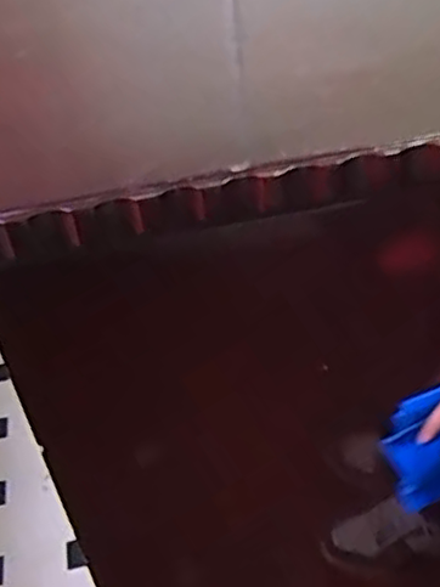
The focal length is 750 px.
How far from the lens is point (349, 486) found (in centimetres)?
107.1

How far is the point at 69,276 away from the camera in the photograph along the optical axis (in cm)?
96.9

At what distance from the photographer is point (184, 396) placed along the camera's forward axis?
1064mm

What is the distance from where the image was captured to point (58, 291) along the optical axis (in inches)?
38.04

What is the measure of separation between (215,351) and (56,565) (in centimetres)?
41.3

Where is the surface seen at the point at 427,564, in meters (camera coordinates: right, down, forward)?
(0.296, 0.388, 1.005)

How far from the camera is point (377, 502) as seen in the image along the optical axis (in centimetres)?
105.9

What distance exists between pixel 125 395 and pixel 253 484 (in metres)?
0.23

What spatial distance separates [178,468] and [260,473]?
0.12m

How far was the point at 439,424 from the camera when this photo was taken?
65.2 centimetres

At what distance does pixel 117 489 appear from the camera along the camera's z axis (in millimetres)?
1030

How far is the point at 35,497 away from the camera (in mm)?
1234

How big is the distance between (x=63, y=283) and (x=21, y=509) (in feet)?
1.50

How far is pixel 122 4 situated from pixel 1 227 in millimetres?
536

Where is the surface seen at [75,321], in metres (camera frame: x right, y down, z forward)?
(-0.181, 0.041, 0.989)

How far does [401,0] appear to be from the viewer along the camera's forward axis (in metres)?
0.94

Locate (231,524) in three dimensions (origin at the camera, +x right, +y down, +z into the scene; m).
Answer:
(0.017, 0.335, 1.049)
